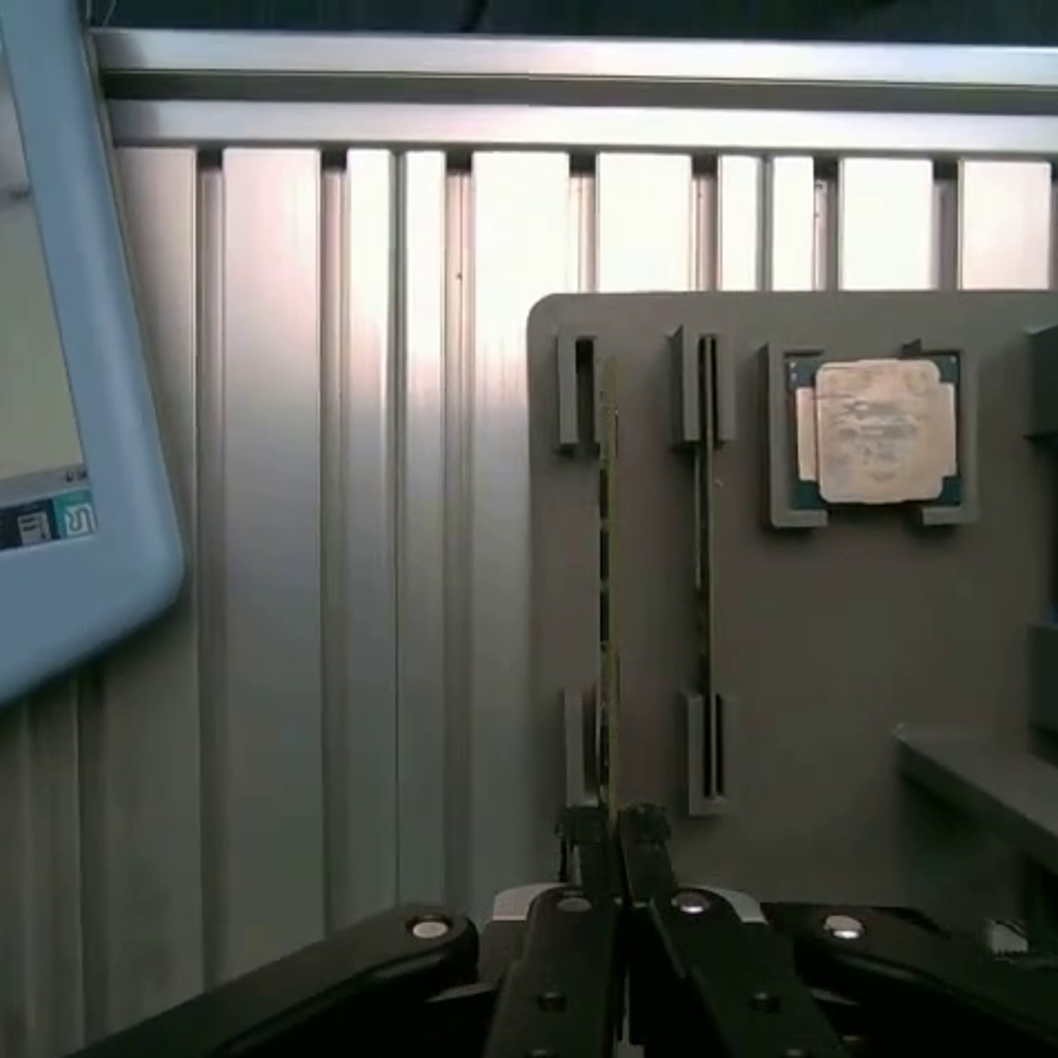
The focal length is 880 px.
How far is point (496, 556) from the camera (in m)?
0.283
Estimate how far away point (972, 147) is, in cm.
28.5
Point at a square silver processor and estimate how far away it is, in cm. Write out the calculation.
Position in the image: (879, 434)
Edges: (799, 431), (956, 431)
Size in pixels = 956 - 799 = 157 px
True size ≈ 4.9 cm
Depth = focal length · true size / size in pixels = 880 · 4.9 / 157 = 27.5 cm
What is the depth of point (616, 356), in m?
0.278
